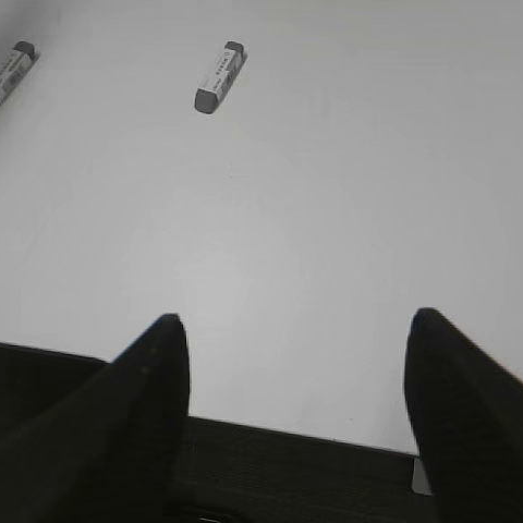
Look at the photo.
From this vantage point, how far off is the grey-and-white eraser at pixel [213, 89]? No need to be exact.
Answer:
40 cm.
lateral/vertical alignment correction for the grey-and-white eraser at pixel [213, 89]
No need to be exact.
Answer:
6 cm to the left / 1 cm up.
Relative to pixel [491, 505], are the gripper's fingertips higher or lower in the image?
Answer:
Higher.
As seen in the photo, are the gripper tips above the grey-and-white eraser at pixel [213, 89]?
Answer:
No.
